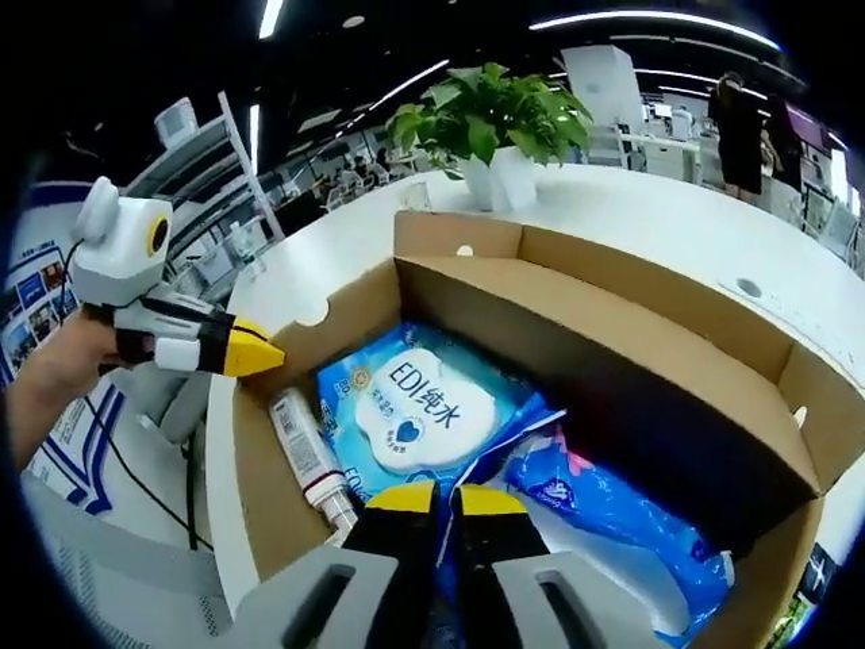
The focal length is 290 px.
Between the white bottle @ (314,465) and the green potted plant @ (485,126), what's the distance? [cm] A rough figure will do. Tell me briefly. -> Roughly 46 centimeters in a straight line.
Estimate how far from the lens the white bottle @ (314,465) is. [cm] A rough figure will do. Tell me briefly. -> Maybe 15 centimeters.
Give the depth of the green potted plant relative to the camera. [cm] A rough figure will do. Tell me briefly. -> It's about 33 centimeters away.
